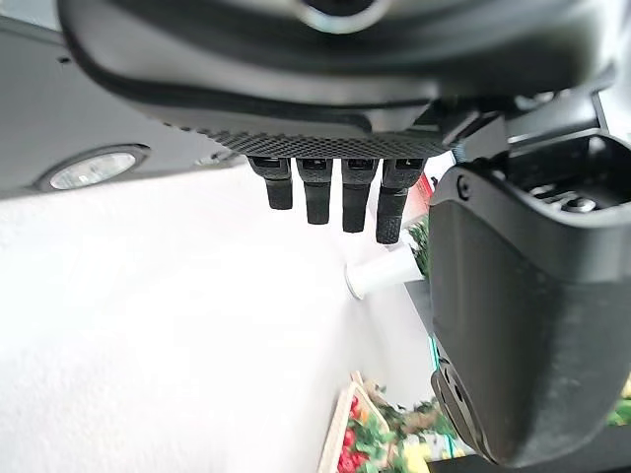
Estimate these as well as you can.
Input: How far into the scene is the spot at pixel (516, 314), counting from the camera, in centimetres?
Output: Maybe 6.6 cm.
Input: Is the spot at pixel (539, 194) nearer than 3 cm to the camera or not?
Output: No.
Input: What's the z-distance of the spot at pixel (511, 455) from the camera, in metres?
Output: Depth: 0.082 m.
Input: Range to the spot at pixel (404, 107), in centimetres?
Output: The camera is 5.5 cm from the spot at pixel (404, 107).
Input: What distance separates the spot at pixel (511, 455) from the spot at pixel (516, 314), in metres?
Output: The distance is about 0.047 m.
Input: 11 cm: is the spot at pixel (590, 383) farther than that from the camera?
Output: No.
